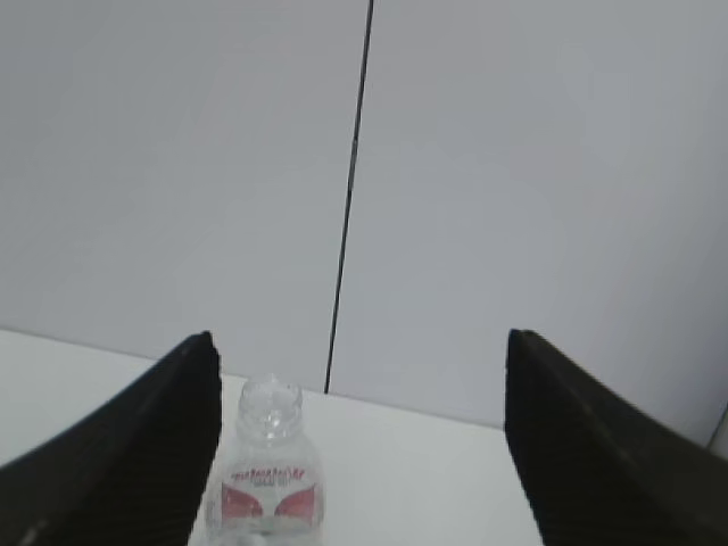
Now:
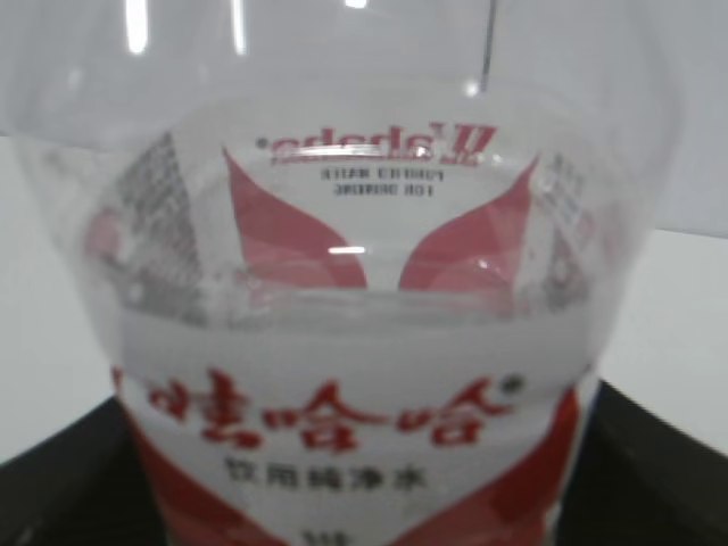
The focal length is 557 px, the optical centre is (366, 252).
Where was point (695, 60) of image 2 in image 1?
[439, 333]
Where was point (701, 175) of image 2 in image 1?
[449, 387]
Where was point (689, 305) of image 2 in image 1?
[434, 467]
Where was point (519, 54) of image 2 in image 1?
[352, 320]
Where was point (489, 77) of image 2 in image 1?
[336, 329]
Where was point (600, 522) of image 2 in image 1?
on the gripper
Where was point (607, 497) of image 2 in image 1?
on the gripper
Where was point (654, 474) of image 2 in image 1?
on the gripper
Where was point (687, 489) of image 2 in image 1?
on the gripper
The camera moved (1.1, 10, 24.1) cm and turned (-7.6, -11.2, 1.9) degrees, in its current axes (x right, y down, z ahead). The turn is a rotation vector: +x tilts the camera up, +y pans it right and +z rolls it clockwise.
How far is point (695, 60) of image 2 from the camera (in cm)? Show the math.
In image 1: (439, 333)
Lens distortion: small
Corrected for the turn = (439, 333) rotated by (7.6, 11.2, -1.9) degrees = (554, 256)
Parallax in y = 256 - 60 = 196 px
Pixels from centre = 256 - 252 = 4 px
Depth = (focal length * move down - pixels from centre * move ahead) / parallax = (557 * 10 - 4 * 24.1) / 196 = (5570 - 96.4) / 196 = 5473.6 / 196 = 27.9 cm
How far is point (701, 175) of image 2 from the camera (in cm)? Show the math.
In image 1: (449, 387)
Lens distortion: small
Corrected for the turn = (449, 387) rotated by (7.6, 11.2, -1.9) degrees = (565, 311)
Parallax in x = 565 - 701 = -136 px
Pixels from centre = 565 - 366 = 199 px
Depth = (focal length * move right - pixels from centre * move ahead) / parallax = (557 * 1.1 - 199 * 24.1) / (-136) = (612.7 - 4795.9) / (-136) = -4183.2 / (-136) = 30.8 cm
